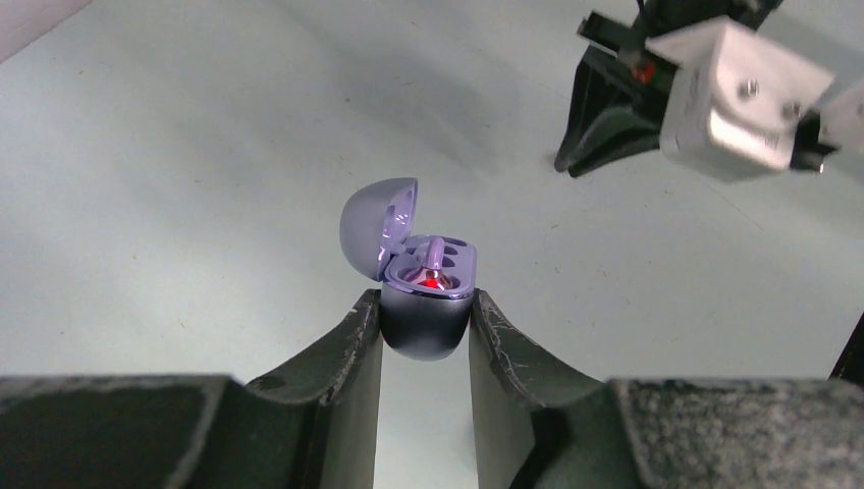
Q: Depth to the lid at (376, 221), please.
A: 12.8 cm
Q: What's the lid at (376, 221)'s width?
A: 2.1 cm
